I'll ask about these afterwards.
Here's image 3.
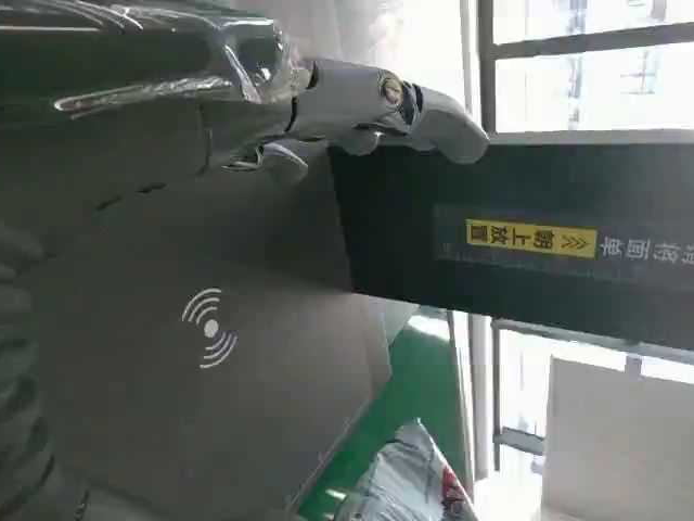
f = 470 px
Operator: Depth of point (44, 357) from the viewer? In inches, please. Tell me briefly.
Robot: 9.1 inches or so.
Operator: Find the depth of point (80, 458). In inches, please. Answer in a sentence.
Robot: It's roughly 9.8 inches from the lens.
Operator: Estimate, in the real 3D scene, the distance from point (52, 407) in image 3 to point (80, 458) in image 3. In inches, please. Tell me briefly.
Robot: About 1.4 inches.
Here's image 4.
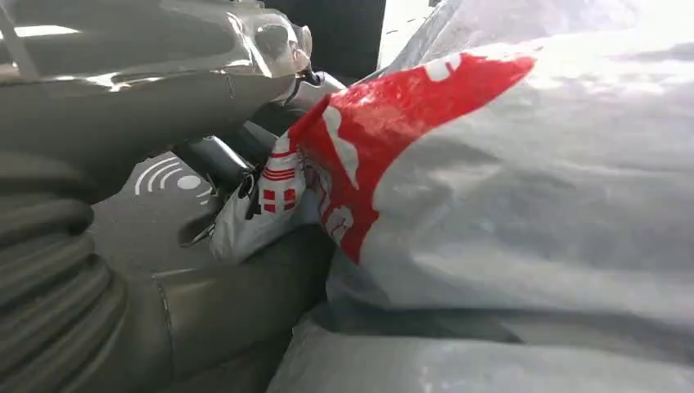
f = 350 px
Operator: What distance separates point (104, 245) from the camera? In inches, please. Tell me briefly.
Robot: About 6.7 inches from the camera.
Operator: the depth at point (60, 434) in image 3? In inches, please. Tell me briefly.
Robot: Roughly 9.4 inches from the viewpoint.
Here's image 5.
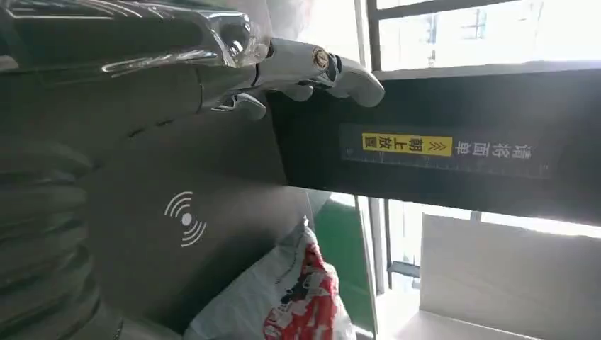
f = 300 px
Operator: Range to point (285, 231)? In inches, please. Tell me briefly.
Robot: 19.5 inches from the camera.
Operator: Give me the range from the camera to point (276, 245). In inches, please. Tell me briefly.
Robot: Close to 18.7 inches.
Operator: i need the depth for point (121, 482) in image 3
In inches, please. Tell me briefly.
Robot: Maybe 10.8 inches.
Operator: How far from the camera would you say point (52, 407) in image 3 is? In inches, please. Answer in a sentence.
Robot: Point (52, 407) in image 3 sits about 9.3 inches away.
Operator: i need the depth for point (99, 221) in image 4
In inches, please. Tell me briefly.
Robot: Depth: 7.2 inches.
